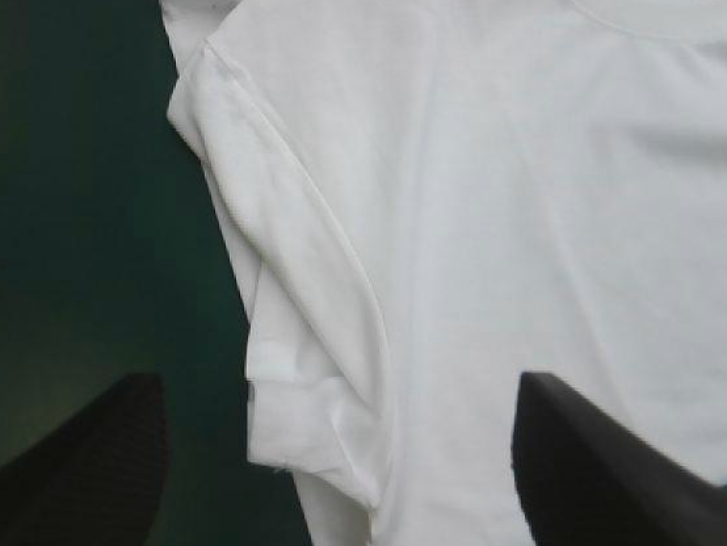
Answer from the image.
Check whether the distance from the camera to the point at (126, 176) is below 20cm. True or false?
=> false
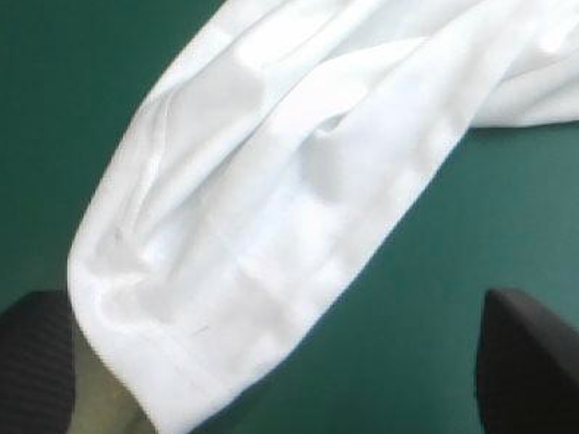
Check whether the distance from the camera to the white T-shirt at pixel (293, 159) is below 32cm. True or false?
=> true
